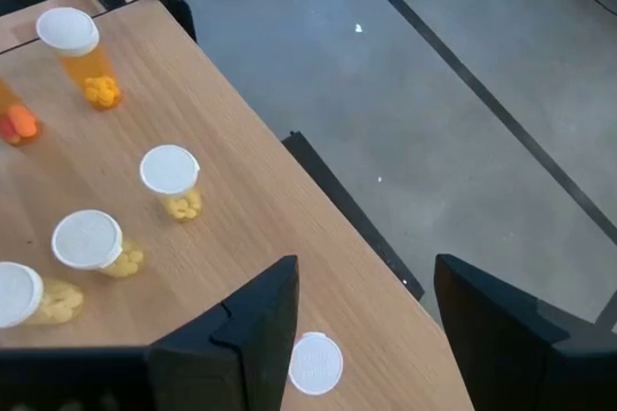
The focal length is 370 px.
distance from fingertips to the white cap at (3, 287): 15.2 cm.
the yellow medicine bottle at (67, 30) offset from the gripper tips along pointing direction: 11.3 cm.
lateral and vertical TCP move to the yellow medicine bottle at (67, 30): 15.0 cm to the left / 7.4 cm up.
